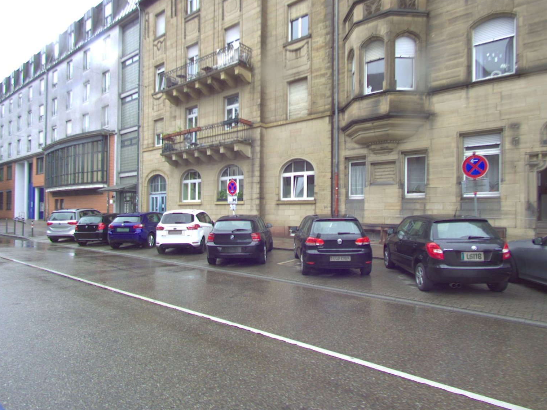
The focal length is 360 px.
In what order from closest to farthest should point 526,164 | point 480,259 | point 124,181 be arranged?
point 480,259, point 526,164, point 124,181

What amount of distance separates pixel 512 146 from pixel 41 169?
4155 centimetres

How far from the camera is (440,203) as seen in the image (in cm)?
1278

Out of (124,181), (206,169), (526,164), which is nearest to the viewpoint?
(526,164)

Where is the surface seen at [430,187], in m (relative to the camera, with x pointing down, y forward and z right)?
(-0.62, 13.02, 5.53)

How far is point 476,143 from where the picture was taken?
12361mm

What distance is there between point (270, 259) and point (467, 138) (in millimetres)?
7727

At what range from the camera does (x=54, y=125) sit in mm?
35157

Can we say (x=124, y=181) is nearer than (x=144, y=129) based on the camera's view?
No

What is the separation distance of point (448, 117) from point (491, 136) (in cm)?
144

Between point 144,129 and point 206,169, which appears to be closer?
point 206,169

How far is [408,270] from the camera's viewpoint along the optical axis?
952 centimetres

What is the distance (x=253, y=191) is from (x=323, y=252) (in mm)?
9540

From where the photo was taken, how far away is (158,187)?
23772mm

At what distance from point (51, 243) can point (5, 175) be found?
36.7 m

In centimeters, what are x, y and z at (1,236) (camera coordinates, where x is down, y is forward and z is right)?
(199, 2229, -1744)

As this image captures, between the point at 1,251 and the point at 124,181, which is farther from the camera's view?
the point at 124,181

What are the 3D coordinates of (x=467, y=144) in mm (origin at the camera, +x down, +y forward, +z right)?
(-1997, 12502, 6530)

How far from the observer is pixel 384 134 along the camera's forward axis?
13.3 m

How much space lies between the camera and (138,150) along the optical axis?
24.9 meters

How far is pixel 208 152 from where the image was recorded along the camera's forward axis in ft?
60.4

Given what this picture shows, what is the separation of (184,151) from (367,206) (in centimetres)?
1044

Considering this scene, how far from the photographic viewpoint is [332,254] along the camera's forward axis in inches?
333
